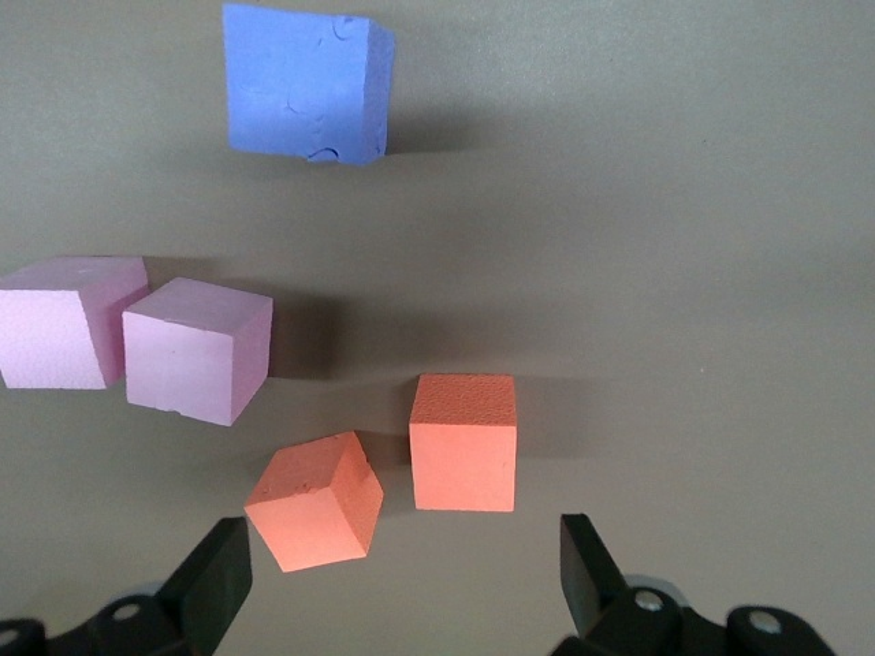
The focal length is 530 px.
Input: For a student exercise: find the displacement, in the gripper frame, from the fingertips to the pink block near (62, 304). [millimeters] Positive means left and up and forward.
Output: [186, 60, 121]
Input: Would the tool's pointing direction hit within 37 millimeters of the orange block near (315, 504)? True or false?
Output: False.
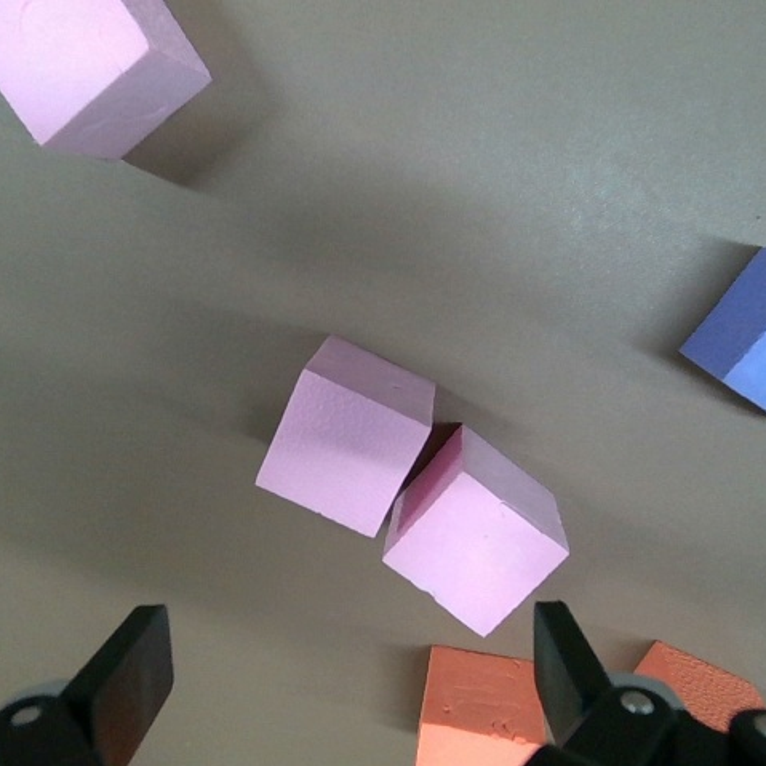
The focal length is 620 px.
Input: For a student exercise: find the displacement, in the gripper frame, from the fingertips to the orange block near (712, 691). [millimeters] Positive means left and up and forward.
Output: [-177, -115, 139]
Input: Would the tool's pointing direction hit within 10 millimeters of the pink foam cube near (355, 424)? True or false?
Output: False.
